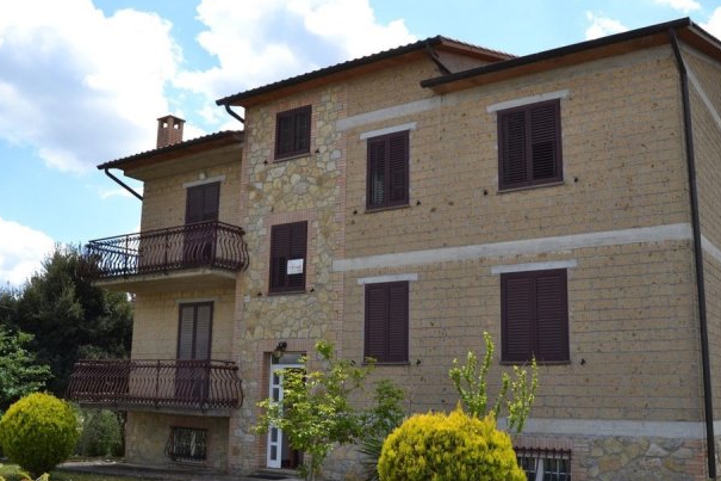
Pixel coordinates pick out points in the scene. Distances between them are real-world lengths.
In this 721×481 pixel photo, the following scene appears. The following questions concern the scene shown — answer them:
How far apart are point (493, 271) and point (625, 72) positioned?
4.05 m

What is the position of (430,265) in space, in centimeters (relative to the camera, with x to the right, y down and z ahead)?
(132, 47, 1459)

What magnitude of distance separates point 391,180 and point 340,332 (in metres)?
3.22

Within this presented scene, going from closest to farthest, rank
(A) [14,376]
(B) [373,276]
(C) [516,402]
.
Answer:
(C) [516,402]
(B) [373,276]
(A) [14,376]

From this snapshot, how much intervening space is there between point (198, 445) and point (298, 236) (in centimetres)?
562

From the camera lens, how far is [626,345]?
12383 mm

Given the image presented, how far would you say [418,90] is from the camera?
1562 cm

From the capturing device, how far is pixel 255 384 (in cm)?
1655

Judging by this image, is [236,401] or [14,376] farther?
[14,376]

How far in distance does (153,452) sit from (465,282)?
9.43 m

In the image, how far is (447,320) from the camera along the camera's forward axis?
14198 millimetres

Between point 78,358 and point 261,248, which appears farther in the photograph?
point 78,358

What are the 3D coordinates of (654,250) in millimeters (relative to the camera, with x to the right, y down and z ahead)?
(4666, 151, 12462)

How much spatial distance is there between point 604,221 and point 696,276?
164 centimetres

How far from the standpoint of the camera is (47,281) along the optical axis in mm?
25085

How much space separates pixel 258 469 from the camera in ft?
53.3

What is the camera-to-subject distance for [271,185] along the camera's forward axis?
17392 mm

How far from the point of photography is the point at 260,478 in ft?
52.0

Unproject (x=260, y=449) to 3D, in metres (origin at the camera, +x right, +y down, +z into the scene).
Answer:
(-2.14, 4.45, 16.37)

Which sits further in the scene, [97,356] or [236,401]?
[97,356]

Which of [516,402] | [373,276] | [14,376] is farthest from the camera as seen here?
[14,376]

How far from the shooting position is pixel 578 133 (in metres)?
13.5

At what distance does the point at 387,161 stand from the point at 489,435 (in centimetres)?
822
